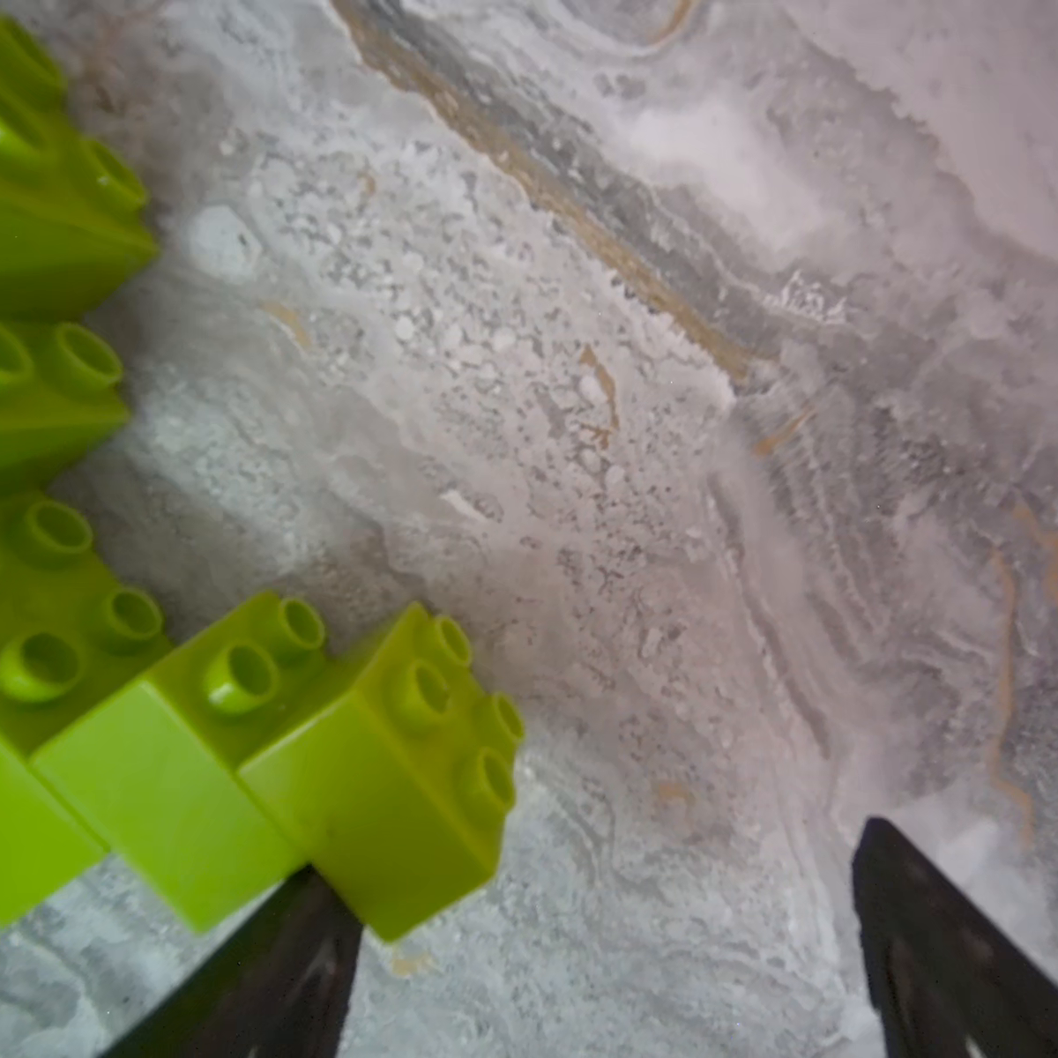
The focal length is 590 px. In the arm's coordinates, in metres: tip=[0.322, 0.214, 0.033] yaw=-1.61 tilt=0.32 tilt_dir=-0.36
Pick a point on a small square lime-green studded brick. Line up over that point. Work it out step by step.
Small square lime-green studded brick: at (383, 784)
Spot straight below the gripper: (597, 775)
Error right in the image ≈ -0.030 m
Error up in the image ≈ 0.023 m
Image right, in the arm's axes = (cos(yaw), sin(yaw)) = (cos(-1.61), sin(-1.61)) = (-0.039, -0.999)
Image up, in the arm's axes = (-sin(yaw), cos(yaw)) = (0.999, -0.039)
Move = error right × image right + error up × image up = -0.030 × (-0.039, -0.999) + 0.023 × (0.999, -0.039) = (0.024, 0.029) m
New position = tip + move = (0.322, 0.214) + (0.024, 0.029) = (0.346, 0.243) m
Length of the move = √(0.024² + 0.029²) = 0.038 m
Lined up already (within 0.02 m)? 0.038 ≥ 0.02, so no
